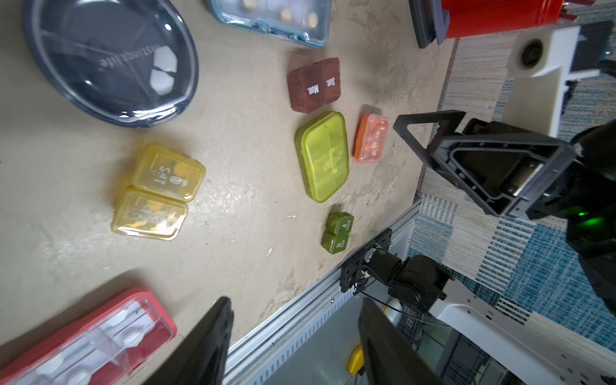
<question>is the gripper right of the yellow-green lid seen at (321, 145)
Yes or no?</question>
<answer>No</answer>
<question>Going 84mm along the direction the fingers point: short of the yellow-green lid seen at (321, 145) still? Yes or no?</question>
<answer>Yes</answer>
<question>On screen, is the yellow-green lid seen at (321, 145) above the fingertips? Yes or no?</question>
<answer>Yes</answer>
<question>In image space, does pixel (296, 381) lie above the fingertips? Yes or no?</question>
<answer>No</answer>
